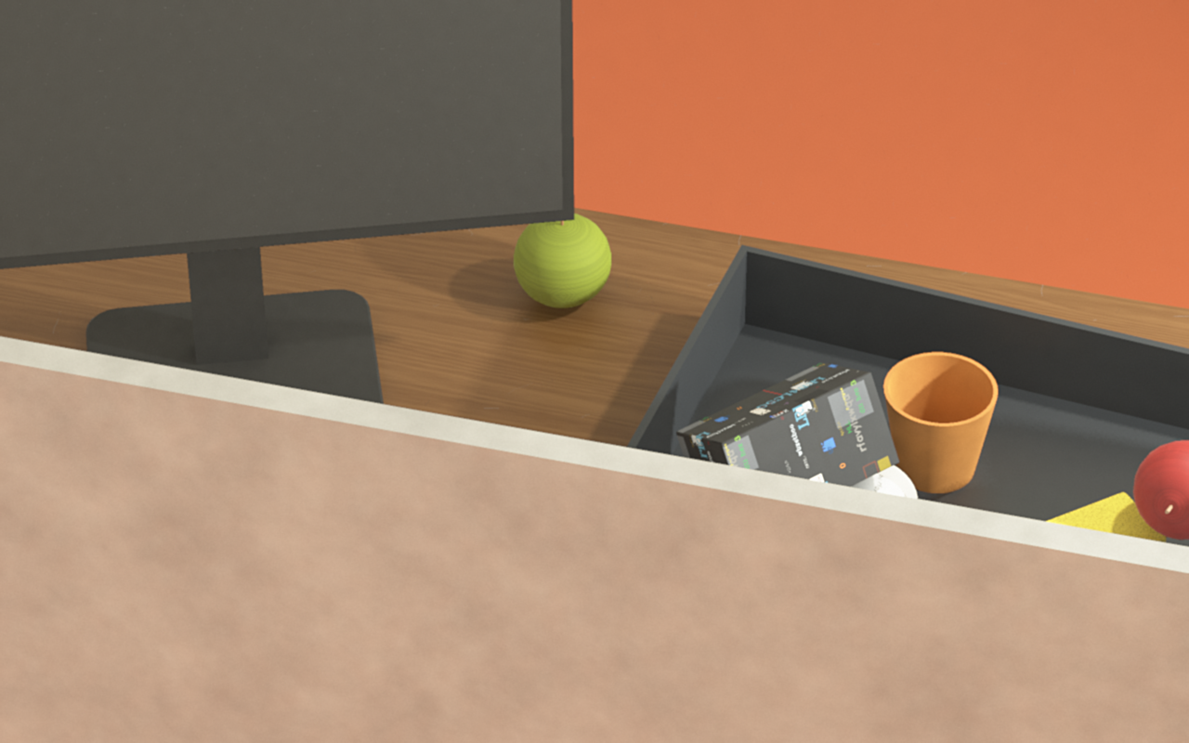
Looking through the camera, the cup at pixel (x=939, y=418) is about 2.91 m away.
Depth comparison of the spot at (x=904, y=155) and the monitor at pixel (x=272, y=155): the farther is the spot at (x=904, y=155).
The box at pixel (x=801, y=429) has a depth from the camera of 2.73 m.
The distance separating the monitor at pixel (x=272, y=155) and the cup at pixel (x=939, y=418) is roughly 0.53 m.
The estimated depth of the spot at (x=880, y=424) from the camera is 2.76 m.
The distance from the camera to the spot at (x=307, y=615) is 2.24 m.
